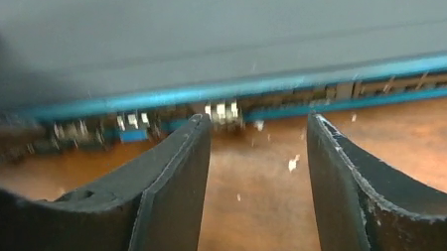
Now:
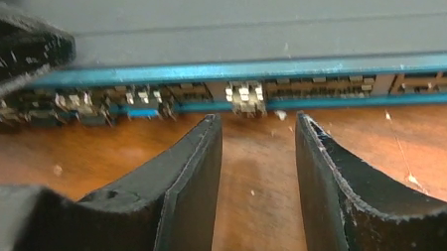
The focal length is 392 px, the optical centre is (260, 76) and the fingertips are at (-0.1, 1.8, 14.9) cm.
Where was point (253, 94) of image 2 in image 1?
[229, 111]
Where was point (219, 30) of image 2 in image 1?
[194, 55]
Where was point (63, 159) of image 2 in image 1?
[65, 182]
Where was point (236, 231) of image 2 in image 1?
[224, 233]
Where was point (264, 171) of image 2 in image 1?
[248, 177]
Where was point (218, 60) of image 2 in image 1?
[195, 82]
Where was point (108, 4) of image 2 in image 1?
[93, 40]
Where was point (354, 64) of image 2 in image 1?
[315, 76]
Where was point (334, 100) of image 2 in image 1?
[304, 108]
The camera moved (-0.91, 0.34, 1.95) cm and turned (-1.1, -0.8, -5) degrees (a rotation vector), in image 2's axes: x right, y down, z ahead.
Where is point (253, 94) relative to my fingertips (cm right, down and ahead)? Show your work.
In image 1: (229, 111)
Lens distortion: small
With the camera's turn undone = (229, 111) rotated by (1.1, 0.8, 5) degrees = (232, 101)
Parallax in x = 232 - 253 = -21 px
Pixels from centre = 232 - 260 = -28 px
Depth = (focal length * move right - pixels from centre * move ahead) / parallax = (392 * (-0.91) - (-28) * 1.95) / (-21) = (-356.72 - (-54.6)) / (-21) = -302.12 / (-21) = 14.4 cm
Right of the camera = (x - centre x) * depth / focal length = (253 - 260) * 14.4 / 392 = -0.3 cm
Down from the camera = (y - centre y) * depth / focal length = (94 - 76) * 14.4 / 392 = 0.7 cm
From the fingertips = (right, down, depth) - fingertips = (-0.3, 0.7, 14.4) - (-0.1, 1.8, 14.9) = (-0.2, -1.1, -0.5) cm
Between the fingers? maybe
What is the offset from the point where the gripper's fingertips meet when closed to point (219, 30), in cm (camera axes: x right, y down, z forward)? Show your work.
In image 1: (194, 55)
Lens distortion: small
With the camera's turn undone = (194, 55) rotated by (1.1, 0.8, 5) degrees = (202, 42)
Parallax in x = 202 - 219 = -17 px
Pixels from centre = 202 - 260 = -58 px
Depth = (focal length * move right - pixels from centre * move ahead) / parallax = (392 * (-0.91) - (-58) * 1.95) / (-17) = (-356.72 - (-113.1)) / (-17) = -243.62 / (-17) = 14.3 cm
Right of the camera = (x - centre x) * depth / focal length = (219 - 260) * 14.3 / 392 = -1.5 cm
Down from the camera = (y - centre y) * depth / focal length = (30 - 76) * 14.3 / 392 = -1.7 cm
From the fingertips = (right, down, depth) - fingertips = (-1.5, -1.7, 14.3) - (-0.1, 1.8, 14.9) = (-1.4, -3.5, -0.6) cm
Between the fingers? no
